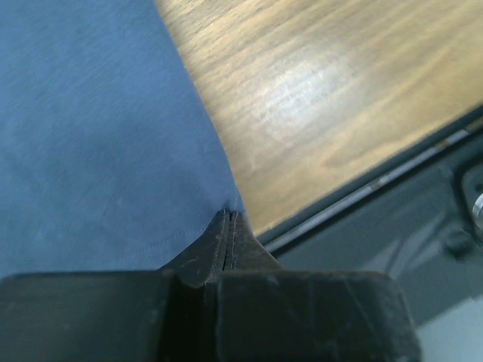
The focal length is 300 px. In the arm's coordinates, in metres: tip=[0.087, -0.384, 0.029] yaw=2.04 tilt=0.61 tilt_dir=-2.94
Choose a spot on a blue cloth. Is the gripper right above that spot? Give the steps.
Blue cloth: at (116, 176)
Where the gripper would land: (227, 205)
Error right in the picture ≈ -0.056 m
Error up in the picture ≈ 0.020 m
Picture right, in the arm's axes = (cos(yaw), sin(yaw)) = (cos(2.04), sin(2.04)) = (-0.452, 0.892)
Picture up, in the arm's axes = (-sin(yaw), cos(yaw)) = (-0.892, -0.452)
Move = error right × picture right + error up × picture up = -0.056 × (-0.452, 0.892) + 0.020 × (-0.892, -0.452) = (0.007, -0.059) m
Target = tip + move = (0.087, -0.384) + (0.007, -0.059) = (0.094, -0.443) m
Length of the move = √(0.007² + (-0.059)²) = 0.059 m
Lined up (within 0.02 m)? 0.059 ≥ 0.02, so no
